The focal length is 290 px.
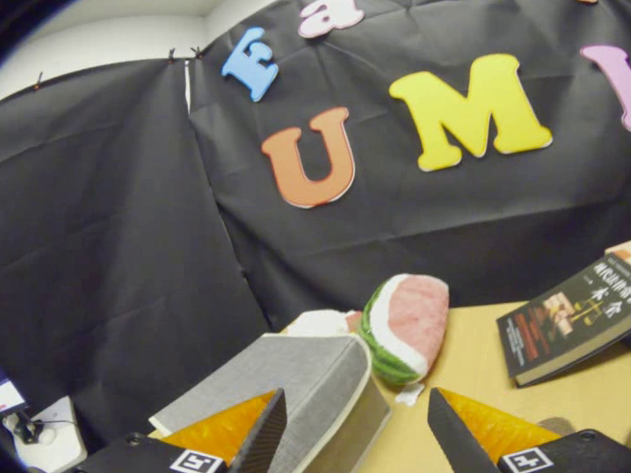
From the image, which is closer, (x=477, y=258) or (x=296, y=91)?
(x=477, y=258)

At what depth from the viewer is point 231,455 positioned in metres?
0.072

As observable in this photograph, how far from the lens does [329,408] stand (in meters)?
0.269

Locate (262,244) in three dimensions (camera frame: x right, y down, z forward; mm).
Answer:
(-196, 32, 1073)

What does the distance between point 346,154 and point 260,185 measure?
0.354 metres

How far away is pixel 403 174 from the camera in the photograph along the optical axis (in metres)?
0.743

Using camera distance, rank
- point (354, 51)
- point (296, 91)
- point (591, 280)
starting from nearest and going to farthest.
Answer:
point (591, 280)
point (354, 51)
point (296, 91)

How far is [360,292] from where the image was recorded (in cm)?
89.0

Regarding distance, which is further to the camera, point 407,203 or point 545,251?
point 407,203

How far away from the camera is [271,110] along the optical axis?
0.948 m

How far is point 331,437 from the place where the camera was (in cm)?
26.1

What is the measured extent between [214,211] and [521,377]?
1145mm

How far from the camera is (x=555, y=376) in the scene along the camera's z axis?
271 mm

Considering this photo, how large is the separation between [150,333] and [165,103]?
107.5cm

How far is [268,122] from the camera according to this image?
96.6cm

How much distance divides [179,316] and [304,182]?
71.1 centimetres

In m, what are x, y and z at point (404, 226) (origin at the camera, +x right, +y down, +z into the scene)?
(0.239, -0.033, 0.769)
